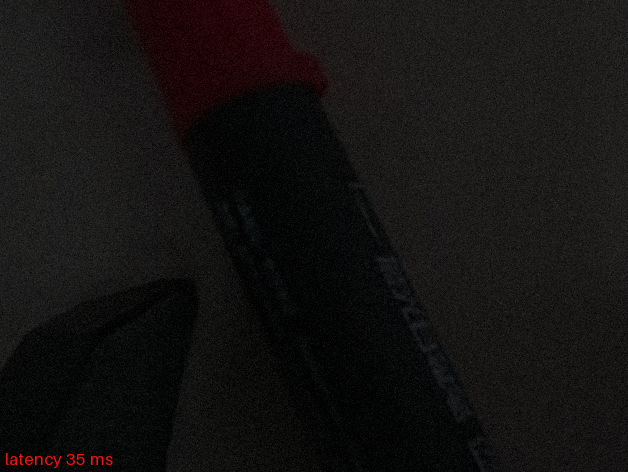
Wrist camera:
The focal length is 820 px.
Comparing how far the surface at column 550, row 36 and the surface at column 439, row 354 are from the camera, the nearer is the surface at column 439, row 354.
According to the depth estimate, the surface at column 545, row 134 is 10.9 centimetres from the camera.
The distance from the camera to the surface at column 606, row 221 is 10.6 centimetres.
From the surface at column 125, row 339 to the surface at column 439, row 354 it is 3.3 centimetres.
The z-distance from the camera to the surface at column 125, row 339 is 8.3 centimetres.
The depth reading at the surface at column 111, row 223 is 10.8 centimetres.
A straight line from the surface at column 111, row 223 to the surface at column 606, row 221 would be 6.4 centimetres long.
